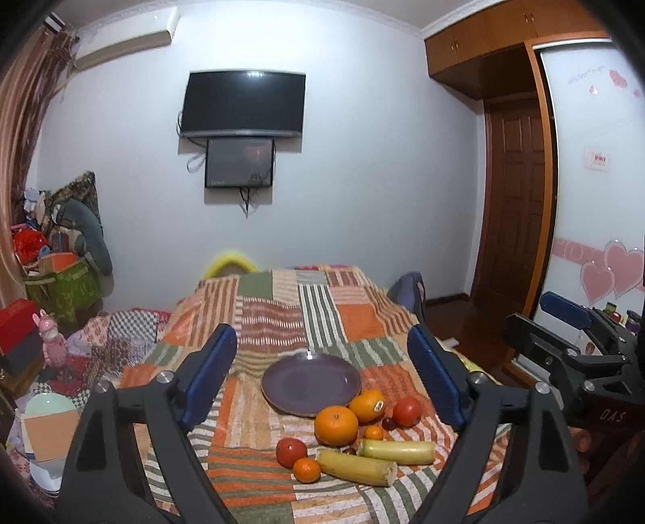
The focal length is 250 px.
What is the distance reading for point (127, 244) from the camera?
3.924 feet

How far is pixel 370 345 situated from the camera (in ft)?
1.907

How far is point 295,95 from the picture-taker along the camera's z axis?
4.079ft

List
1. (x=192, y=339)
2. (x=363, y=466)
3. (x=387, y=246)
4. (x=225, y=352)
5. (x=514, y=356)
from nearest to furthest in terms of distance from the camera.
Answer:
(x=225, y=352)
(x=363, y=466)
(x=192, y=339)
(x=514, y=356)
(x=387, y=246)

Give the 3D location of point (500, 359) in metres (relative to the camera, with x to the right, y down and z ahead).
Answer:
(1.190, 0.672, 1.252)

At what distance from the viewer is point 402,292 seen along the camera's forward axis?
1.654 m

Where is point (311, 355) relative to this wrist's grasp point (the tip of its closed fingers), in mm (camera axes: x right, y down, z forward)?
(-26, 179, 395)

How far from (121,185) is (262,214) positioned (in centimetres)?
95.8

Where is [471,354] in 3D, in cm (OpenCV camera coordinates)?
(100.4, 64.4, 138.1)

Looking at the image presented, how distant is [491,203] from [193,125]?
7.808 ft

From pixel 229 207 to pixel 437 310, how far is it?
1.868 m

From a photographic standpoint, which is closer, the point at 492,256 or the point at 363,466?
the point at 363,466

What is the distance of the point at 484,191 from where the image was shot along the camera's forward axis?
1.892m

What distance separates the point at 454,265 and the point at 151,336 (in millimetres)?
2310

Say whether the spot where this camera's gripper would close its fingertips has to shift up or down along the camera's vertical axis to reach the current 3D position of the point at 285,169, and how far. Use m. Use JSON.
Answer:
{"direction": "up", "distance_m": 0.582}

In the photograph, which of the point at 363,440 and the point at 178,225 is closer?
the point at 363,440

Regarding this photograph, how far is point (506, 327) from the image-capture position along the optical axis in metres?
0.106

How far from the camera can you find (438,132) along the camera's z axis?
1675 mm

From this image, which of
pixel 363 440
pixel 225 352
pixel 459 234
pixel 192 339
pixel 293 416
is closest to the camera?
pixel 225 352

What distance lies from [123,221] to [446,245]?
8.088 ft

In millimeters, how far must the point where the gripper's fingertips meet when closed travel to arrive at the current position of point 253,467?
288

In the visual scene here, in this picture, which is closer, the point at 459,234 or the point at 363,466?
the point at 363,466

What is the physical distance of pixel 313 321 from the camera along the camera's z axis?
0.687 metres

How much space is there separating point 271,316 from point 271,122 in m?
1.119

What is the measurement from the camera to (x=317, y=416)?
1.062 ft

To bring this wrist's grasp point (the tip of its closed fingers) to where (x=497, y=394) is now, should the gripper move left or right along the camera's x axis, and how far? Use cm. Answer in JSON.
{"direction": "right", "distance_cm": 6.3}

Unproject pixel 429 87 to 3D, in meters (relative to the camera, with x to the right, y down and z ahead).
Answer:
(0.873, -1.416, 1.540)
